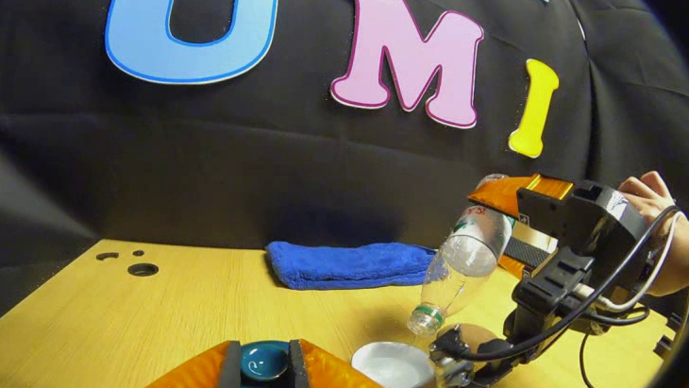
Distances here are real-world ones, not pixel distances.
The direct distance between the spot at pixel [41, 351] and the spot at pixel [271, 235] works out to 46.1 centimetres.
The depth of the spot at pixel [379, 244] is 65.0 centimetres.
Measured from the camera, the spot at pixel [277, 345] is 12.8 centimetres away.
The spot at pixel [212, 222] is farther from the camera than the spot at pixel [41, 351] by 38.1 centimetres.
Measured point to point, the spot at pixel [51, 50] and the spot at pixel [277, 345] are 58.3 centimetres apart.
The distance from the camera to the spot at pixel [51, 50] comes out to 26.4 centimetres.
